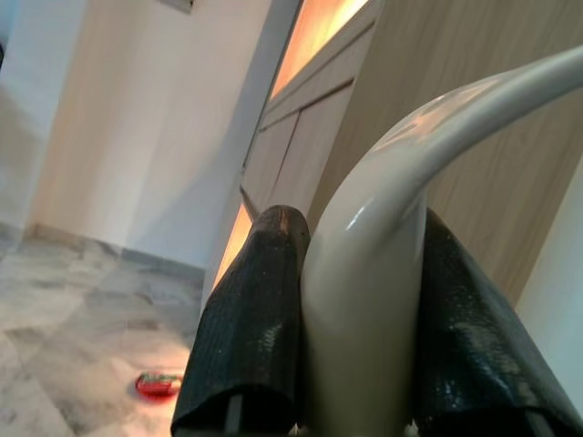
- deeper object, the spot at (474,46) vs the spot at (356,369): the spot at (474,46)
- the spot at (332,127) depth: 61.9 centimeters
- the spot at (16,408) distance from viewpoint: 108.2 centimeters
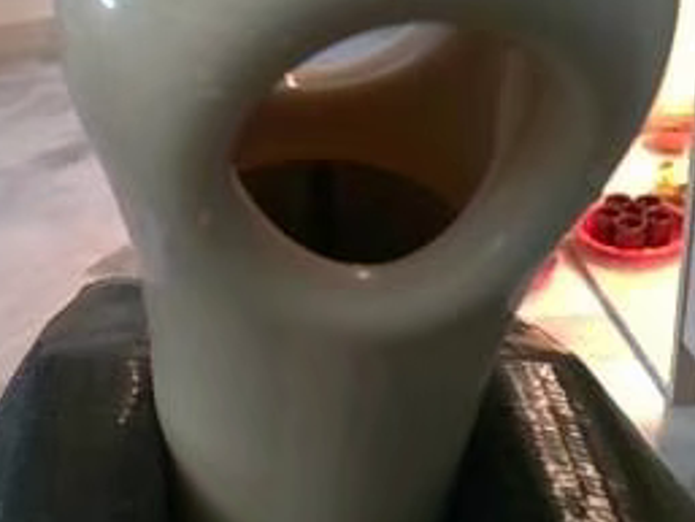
- the spot at (388,496) depth: 6.9 centimeters
- the spot at (434,434) distance from viewpoint: 6.8 centimeters
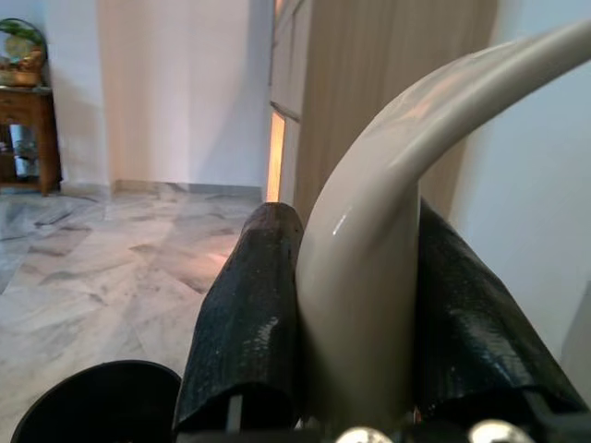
- the spot at (399,63) depth: 89.6 centimeters
- the spot at (310,33) distance from viewpoint: 86.9 centimeters
